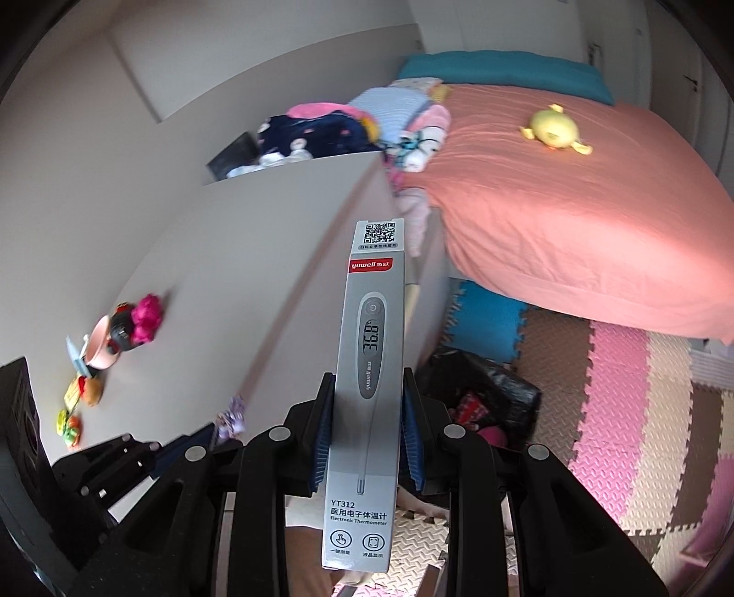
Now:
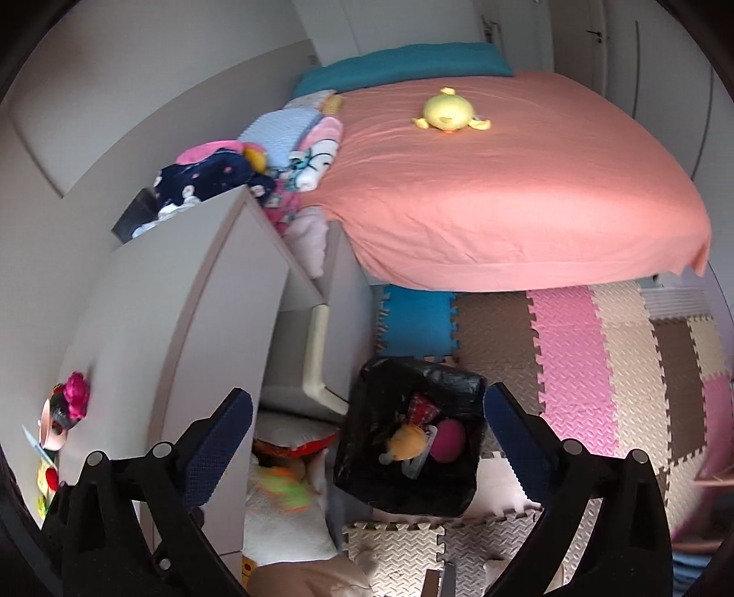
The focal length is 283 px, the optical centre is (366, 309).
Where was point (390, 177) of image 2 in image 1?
[495, 178]
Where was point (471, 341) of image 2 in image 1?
[532, 355]
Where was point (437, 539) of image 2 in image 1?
[447, 538]
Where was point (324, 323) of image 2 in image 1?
[414, 302]
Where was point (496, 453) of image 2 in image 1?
hidden
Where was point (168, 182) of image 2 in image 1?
[275, 130]
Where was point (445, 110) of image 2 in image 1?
[553, 127]
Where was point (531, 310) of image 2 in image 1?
[592, 340]
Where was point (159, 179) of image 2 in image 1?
[266, 126]
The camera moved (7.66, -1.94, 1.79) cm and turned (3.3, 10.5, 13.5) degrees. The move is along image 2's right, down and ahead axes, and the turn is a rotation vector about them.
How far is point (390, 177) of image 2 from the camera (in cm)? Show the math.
Match in image 1: (495, 178)
Lens distortion: too large to triangulate
Estimated depth ≈ 72.6 cm
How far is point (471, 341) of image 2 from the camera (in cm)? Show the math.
Match in image 1: (532, 355)
Lens distortion: too large to triangulate
Estimated depth ≈ 89.8 cm
